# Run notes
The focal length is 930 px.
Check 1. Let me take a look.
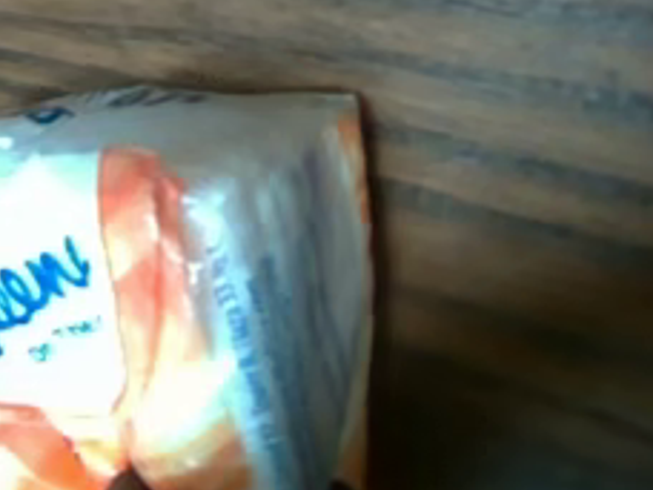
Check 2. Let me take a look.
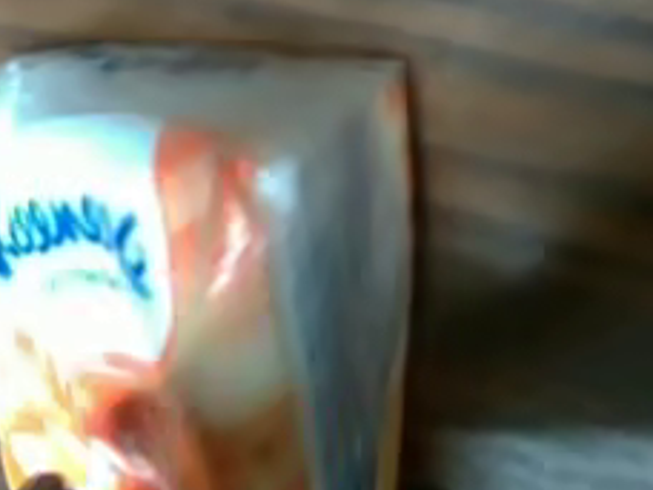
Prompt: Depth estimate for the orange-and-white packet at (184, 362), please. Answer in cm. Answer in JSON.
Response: {"estimate_cm": 7.8}

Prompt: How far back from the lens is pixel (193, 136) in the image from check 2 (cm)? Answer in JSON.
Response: {"estimate_cm": 7.4}

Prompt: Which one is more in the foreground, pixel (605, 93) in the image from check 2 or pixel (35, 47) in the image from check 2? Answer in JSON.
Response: {"estimate": "pixel (605, 93) in the image from check 2"}

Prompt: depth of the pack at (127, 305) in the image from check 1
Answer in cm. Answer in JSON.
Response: {"estimate_cm": 7.1}

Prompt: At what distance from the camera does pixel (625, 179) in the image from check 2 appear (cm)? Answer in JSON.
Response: {"estimate_cm": 8.4}

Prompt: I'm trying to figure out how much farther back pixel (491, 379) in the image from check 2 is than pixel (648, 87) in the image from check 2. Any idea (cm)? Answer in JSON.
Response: {"estimate_cm": 2.2}

